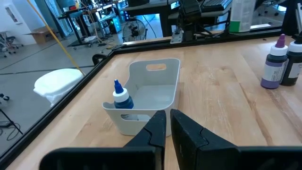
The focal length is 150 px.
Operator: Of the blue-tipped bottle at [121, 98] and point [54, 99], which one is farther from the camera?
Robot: point [54, 99]
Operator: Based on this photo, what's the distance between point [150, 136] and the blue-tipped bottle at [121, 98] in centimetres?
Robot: 21.6 cm
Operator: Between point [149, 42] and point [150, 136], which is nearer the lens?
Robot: point [150, 136]
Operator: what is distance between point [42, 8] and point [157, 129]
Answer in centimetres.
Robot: 566.9 cm
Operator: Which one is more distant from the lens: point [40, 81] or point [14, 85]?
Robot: point [14, 85]
